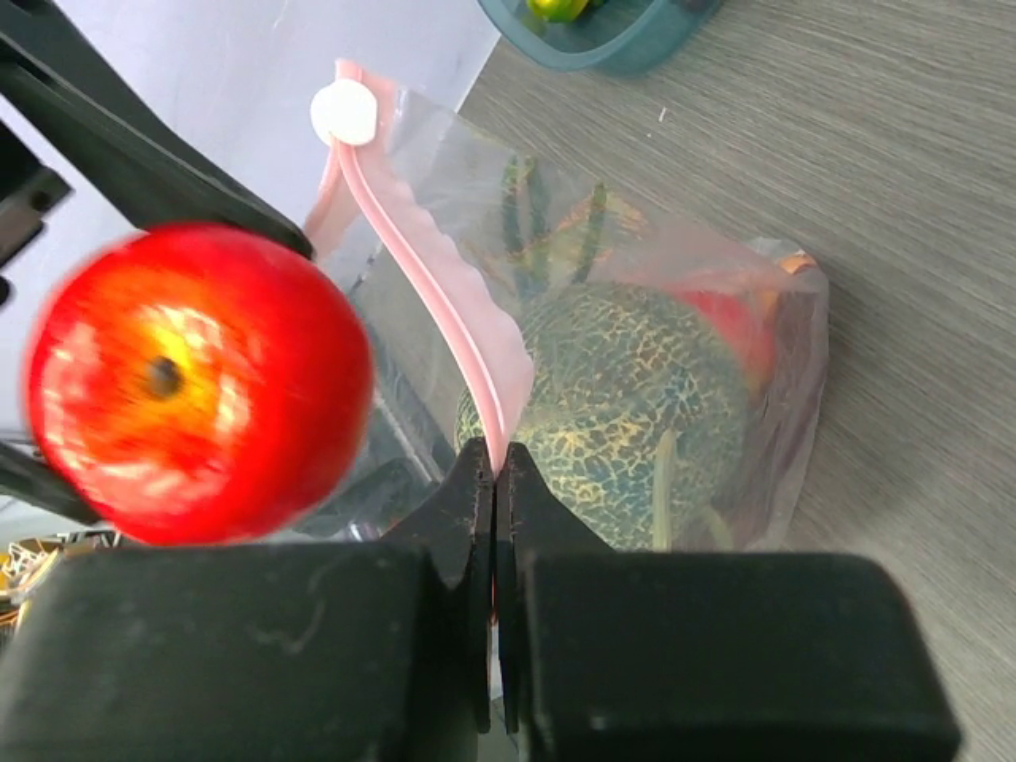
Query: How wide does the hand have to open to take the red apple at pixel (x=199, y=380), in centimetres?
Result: About 7.2 centimetres, judging by the image.
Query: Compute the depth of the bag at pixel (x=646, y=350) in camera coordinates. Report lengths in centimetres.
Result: Approximately 22.1 centimetres.
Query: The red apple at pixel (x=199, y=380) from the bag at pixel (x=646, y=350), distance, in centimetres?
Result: Looks like 14.7 centimetres.
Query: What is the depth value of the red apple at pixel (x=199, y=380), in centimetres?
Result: 12.8 centimetres.
